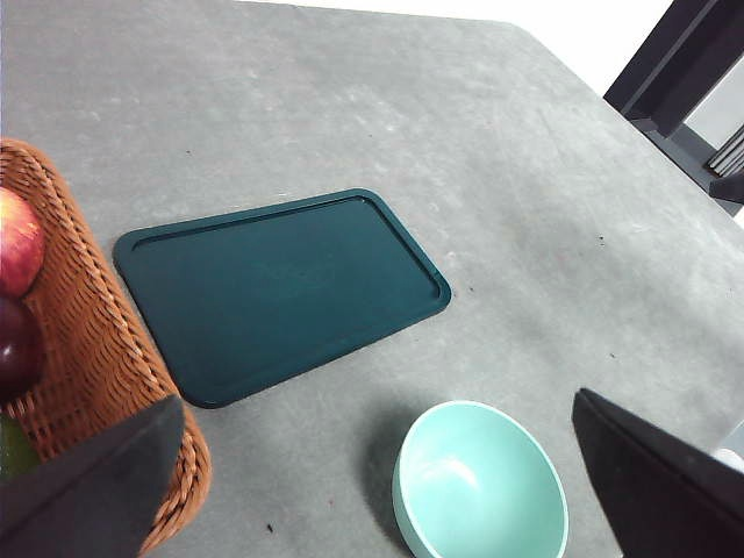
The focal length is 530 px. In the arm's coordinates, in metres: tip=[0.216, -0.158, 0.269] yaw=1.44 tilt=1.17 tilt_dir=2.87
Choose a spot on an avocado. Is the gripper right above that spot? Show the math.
Avocado: pixel (13, 448)
Spot straight below the gripper: below the picture
Error right in the picture ≈ -0.130 m
Error up in the picture ≈ 0.060 m
Picture right, in the arm's axes = (cos(yaw), sin(yaw)) = (cos(1.44), sin(1.44)) = (0.130, 0.991)
Picture up, in the arm's axes = (-sin(yaw), cos(yaw)) = (-0.991, 0.130)
Move = error right · picture right + error up · picture up = -0.130 · (0.130, 0.991) + 0.060 · (-0.991, 0.130) = (-0.076, -0.121) m
Target = tip + move = (0.216, -0.158) + (-0.076, -0.121) = (0.140, -0.279) m
Length of the move = √((-0.076)² + (-0.121)²) = 0.143 m
Lined up (within 0.02 m)? 0.143 ≥ 0.02, so no
